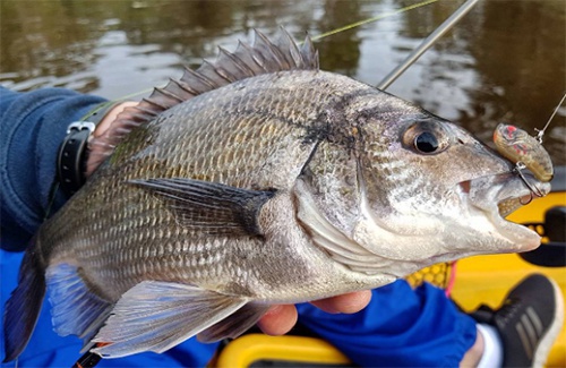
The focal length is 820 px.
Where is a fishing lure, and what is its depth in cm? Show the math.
Location: (523, 151)
Edges: (496, 128), (552, 174)
Span in the image = √((552 - 496)² + (174 - 128)²) = 72 px
Actual span ≈ 3.5 cm
Distance = focal length × actual span / span in the image = 820 × 3.5 / 72 = 39.9 cm
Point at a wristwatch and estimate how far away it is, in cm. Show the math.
Location: (78, 148)
Edges: (61, 188), (104, 102)
Span in the image = √((104 - 61)² + (188 - 102)²) = 96 px
Actual span ≈ 6.9 cm
Distance = focal length × actual span / span in the image = 820 × 6.9 / 96 = 58.9 cm
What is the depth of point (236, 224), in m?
0.430
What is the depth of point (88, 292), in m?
0.502
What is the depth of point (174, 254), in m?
0.451
